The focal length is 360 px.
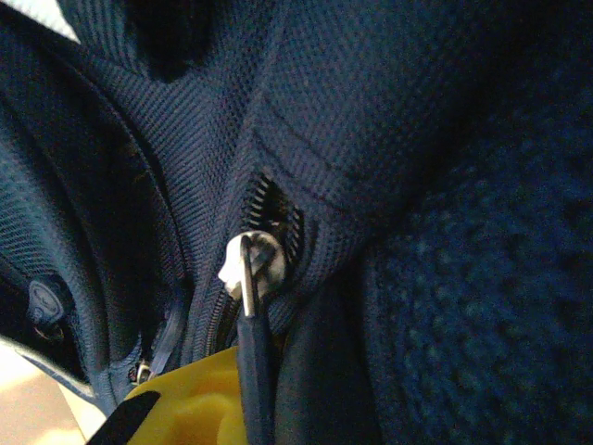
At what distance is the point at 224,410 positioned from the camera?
60 mm

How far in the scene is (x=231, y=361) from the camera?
0.07 meters

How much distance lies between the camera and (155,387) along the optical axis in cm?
6.5

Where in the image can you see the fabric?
[389,139]

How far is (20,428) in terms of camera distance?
61.3 centimetres

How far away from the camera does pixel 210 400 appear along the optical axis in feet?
0.20

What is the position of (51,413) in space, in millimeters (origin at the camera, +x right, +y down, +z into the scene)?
(-435, 346, 646)

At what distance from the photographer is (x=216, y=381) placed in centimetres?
7.1

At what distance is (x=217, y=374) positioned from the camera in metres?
0.07

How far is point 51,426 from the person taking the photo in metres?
0.64

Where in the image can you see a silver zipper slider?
[250,264]

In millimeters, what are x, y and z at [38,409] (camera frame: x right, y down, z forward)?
(-452, 334, 638)

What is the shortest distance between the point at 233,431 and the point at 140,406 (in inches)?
0.65
